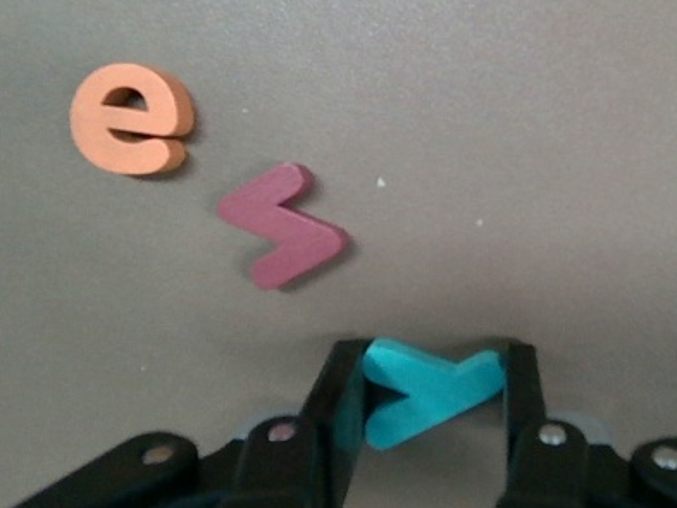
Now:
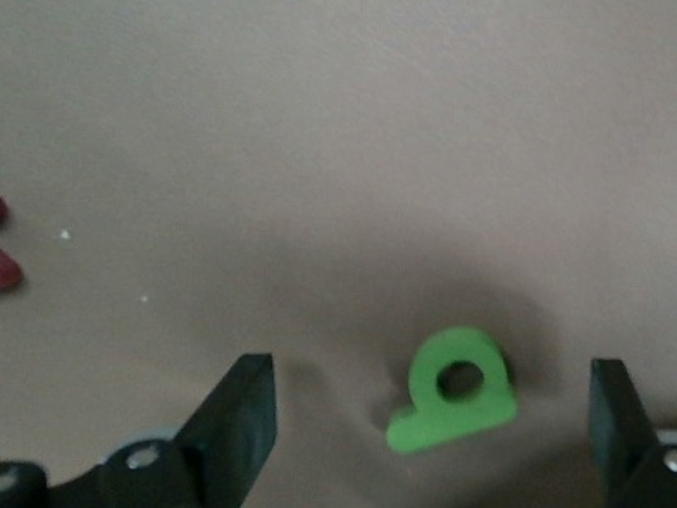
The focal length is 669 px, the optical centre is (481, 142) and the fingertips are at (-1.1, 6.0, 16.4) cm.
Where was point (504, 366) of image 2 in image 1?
out of view
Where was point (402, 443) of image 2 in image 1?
out of view
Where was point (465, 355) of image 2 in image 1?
out of view
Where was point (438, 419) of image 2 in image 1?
out of view
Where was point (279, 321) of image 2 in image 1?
[620, 204]
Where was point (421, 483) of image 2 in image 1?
out of view
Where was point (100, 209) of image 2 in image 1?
[404, 150]
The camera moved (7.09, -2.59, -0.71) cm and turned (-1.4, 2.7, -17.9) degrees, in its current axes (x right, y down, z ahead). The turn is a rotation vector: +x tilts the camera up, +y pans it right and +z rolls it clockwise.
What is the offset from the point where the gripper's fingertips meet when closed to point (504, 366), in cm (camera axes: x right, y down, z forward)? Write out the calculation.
Same point in image 1: out of view, so can't triangulate
Depth by eye ≈ 16.1 cm
Right of the camera = (x − centre x) × depth / focal length = (504 − 481) × 16.1 / 669 = 0.6 cm
Down from the camera = (y − centre y) × depth / focal length = (366 − 142) × 16.1 / 669 = 5.4 cm
Offset = (right, down, depth) − fingertips = (0.6, 5.4, 16.1) − (-1.1, 6.0, 16.4) = (1.7, -0.6, -0.3) cm
Between the fingers? yes
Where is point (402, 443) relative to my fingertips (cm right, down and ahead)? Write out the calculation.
Same point in image 1: out of view, so can't triangulate
Depth by eye ≈ 16.0 cm
Right of the camera = (x − centre x) × depth / focal length = (402 − 481) × 16.0 / 669 = -1.9 cm
Down from the camera = (y − centre y) × depth / focal length = (443 − 142) × 16.0 / 669 = 7.2 cm
Offset = (right, down, depth) − fingertips = (-1.9, 7.2, 16.0) − (-1.1, 6.0, 16.4) = (-0.8, 1.2, -0.4) cm
Between the fingers? maybe
